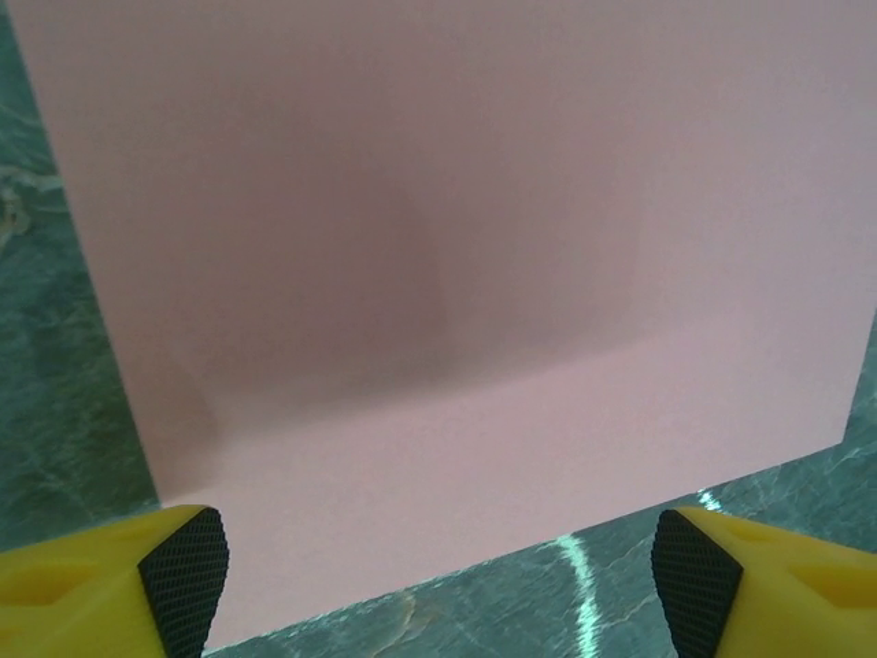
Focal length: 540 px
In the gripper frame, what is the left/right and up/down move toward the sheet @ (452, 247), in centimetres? 0.2 cm right, 4.1 cm up
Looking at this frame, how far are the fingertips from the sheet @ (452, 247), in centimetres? 5.2 cm
